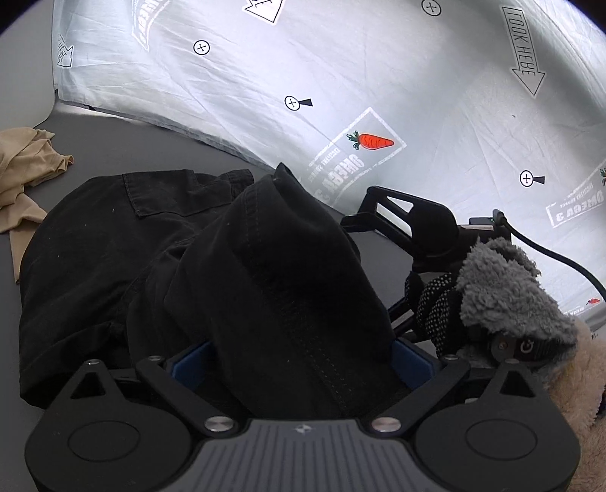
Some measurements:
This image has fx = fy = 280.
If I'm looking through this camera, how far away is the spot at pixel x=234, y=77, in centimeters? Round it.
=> 37
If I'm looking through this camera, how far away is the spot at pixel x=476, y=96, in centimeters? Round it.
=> 29
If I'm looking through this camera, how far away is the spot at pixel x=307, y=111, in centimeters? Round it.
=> 40
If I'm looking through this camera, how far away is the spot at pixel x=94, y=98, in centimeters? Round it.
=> 39
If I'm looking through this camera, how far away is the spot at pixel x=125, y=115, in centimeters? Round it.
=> 43
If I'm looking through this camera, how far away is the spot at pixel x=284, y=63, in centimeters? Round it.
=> 34
